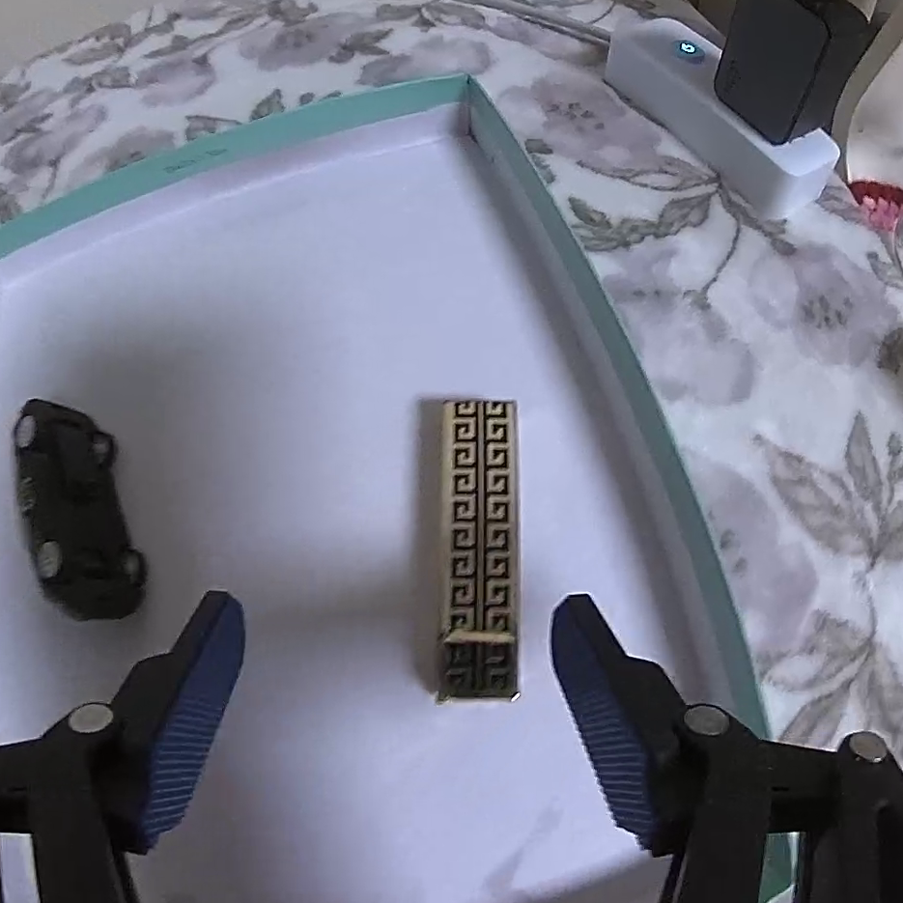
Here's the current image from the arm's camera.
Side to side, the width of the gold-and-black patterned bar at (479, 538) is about 0.8 in.
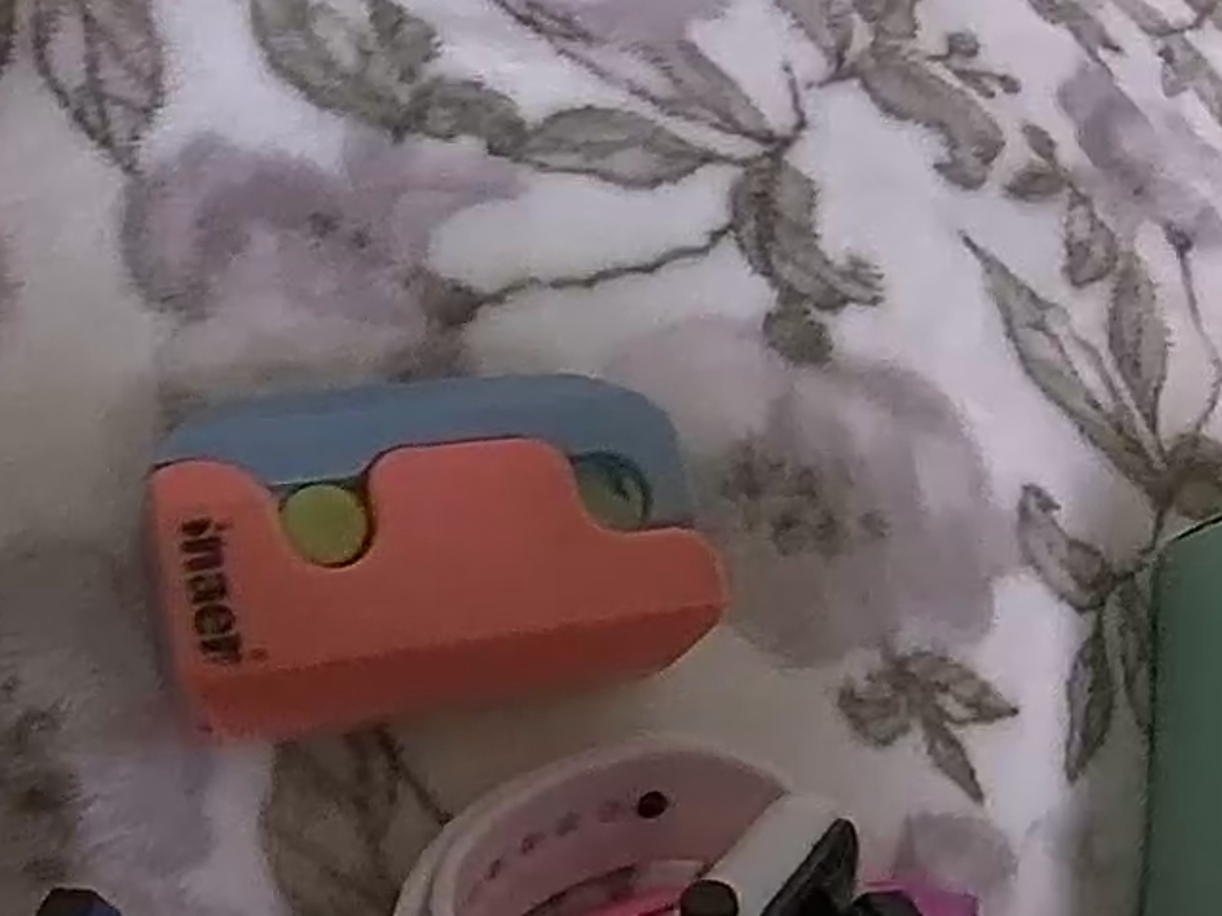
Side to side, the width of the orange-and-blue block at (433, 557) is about 1.6 in.
